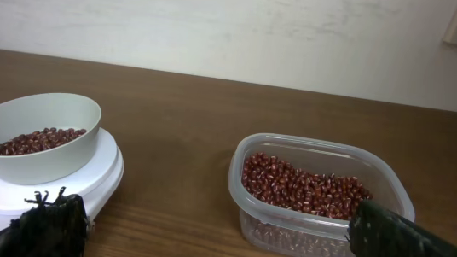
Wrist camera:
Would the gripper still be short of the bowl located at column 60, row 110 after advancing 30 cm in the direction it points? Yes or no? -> no
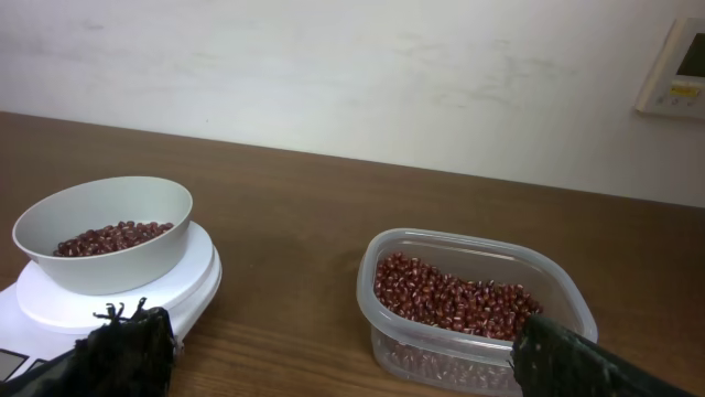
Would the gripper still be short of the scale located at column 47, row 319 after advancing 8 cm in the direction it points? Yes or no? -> yes
